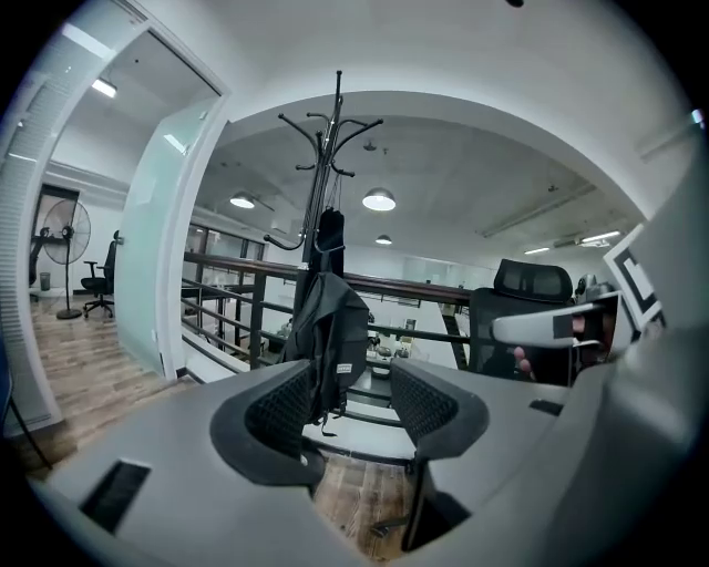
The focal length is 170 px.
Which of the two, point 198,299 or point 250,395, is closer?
point 250,395

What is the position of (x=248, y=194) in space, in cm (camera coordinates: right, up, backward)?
(-212.4, 174.8, -288.3)

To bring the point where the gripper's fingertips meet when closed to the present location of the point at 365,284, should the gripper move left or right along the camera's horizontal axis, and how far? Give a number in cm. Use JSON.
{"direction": "right", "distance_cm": 4.7}

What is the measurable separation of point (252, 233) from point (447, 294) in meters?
5.721

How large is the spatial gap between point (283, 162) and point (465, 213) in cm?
481.5

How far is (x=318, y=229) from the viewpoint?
20.19 inches

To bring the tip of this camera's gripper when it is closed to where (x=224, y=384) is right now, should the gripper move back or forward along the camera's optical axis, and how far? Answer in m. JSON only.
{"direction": "back", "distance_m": 0.049}

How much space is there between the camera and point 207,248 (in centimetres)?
384.0

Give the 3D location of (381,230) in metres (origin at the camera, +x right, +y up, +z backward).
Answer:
(0.960, 1.623, -5.381)

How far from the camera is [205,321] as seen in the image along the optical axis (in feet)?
12.833

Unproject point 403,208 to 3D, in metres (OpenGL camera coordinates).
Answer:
(1.438, 2.002, -4.394)

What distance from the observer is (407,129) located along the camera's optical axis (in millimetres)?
2044

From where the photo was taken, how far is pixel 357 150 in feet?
8.598

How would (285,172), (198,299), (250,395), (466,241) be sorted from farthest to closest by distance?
(466,241)
(198,299)
(285,172)
(250,395)

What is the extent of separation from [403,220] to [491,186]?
8.714 feet

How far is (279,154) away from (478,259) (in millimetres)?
6467

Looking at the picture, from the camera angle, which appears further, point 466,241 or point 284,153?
point 466,241

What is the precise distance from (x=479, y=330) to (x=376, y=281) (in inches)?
18.80

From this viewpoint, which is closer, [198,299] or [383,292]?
[383,292]

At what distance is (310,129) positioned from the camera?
2189mm

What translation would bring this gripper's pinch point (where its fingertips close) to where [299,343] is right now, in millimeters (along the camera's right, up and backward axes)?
(-133, -99, -262)

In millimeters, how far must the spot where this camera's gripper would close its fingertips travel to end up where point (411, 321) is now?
6454

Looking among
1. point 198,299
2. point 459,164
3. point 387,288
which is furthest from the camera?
point 198,299

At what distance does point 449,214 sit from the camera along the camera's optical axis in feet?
13.962

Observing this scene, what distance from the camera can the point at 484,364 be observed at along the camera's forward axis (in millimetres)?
502

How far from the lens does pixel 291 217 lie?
454.5 cm

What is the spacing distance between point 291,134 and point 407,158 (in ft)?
7.035
